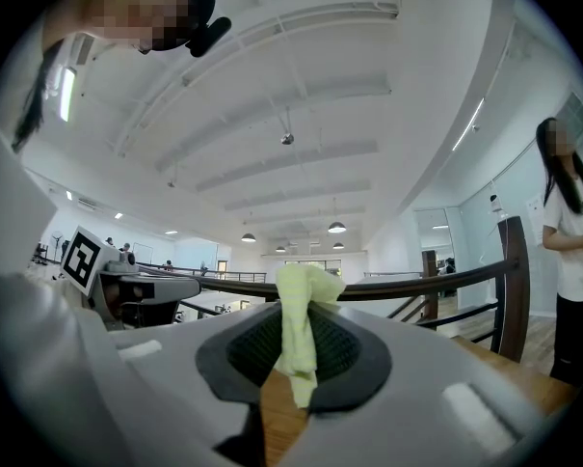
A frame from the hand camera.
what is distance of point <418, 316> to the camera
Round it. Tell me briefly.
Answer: The scene depth at point <418, 316> is 163 cm.
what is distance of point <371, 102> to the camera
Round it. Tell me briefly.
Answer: The scene depth at point <371, 102> is 197 cm.
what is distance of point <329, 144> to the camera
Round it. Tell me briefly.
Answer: The scene depth at point <329, 144> is 315 cm.
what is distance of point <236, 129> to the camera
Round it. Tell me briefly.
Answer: The scene depth at point <236, 129> is 259 cm.
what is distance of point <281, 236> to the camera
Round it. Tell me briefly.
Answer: The scene depth at point <281, 236> is 775 cm.
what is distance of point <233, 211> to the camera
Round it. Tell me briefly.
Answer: The scene depth at point <233, 211> is 616 cm.
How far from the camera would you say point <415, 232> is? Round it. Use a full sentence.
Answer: From the look of it, point <415, 232> is 286 cm from the camera.
